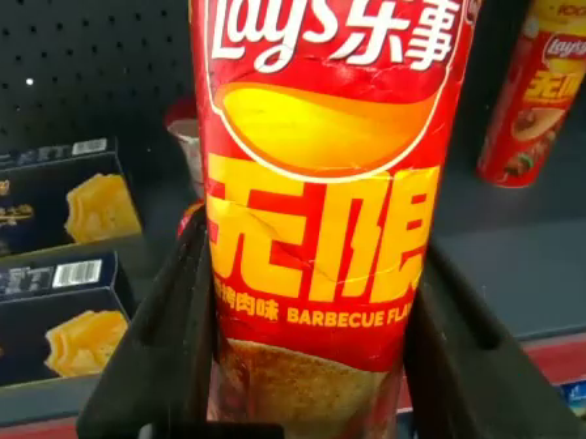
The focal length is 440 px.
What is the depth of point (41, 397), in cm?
33.9
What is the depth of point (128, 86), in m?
0.452
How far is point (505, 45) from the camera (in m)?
0.497
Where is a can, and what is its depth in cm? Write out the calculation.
Location: (568, 24)
Opposite edges: (509, 70), (573, 100)
Apparent size = sqrt((573 - 509)^2 + (100 - 70)^2) = 71 px
Actual size: about 6.6 cm
Depth = focal length * actual size / apparent size = 440 * 6.6 / 71 = 40.9 cm
